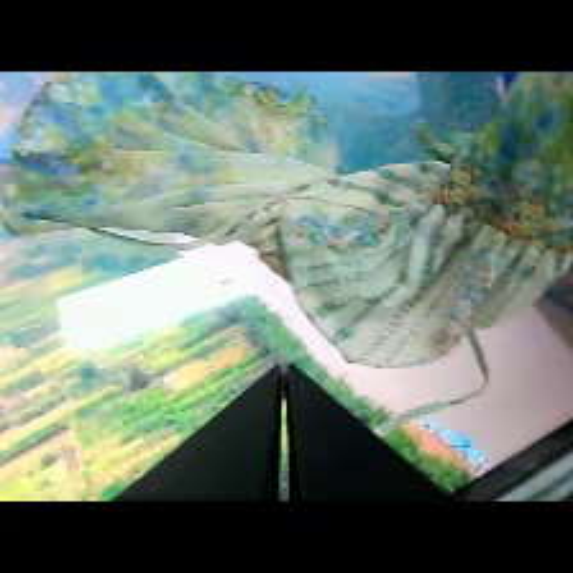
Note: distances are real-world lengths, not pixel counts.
Length of the straight line joining the spot at pixel <489, 451> and the spot at pixel <497, 487>?
Roughly 3.7 centimetres.

the spot at pixel <188, 349> further than 100 centimetres from cam
No.

How far is the spot at pixel <482, 321> to the spot at pixel <29, 408>?
Around 49.8 centimetres.

